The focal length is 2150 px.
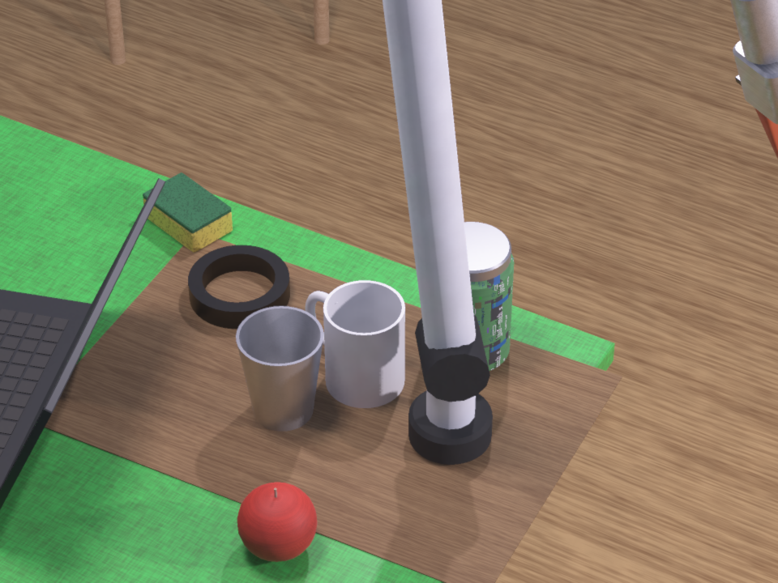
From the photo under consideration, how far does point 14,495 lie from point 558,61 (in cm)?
213.2

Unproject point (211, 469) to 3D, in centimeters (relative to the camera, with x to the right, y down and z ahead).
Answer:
(-16.9, 17.0, 205.5)

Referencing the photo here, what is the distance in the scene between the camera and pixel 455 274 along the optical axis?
1918 millimetres

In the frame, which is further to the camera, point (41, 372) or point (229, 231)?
point (229, 231)

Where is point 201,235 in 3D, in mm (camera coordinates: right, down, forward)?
(-199, -60, 2283)

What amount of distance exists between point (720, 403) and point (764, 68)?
154.6 cm

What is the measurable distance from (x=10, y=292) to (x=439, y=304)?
0.526m

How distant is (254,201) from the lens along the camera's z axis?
3659 millimetres

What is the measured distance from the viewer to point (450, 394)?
2.001 m

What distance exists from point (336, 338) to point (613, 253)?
155.2 cm

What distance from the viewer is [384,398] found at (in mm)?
2115

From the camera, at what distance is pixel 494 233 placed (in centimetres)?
209.9

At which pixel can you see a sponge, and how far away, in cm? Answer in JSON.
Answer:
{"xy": [190, 213], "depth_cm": 228.9}

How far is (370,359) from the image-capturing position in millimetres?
2073

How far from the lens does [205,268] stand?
88.05 inches

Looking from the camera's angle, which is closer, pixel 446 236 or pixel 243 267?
pixel 446 236

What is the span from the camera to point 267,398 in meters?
2.058
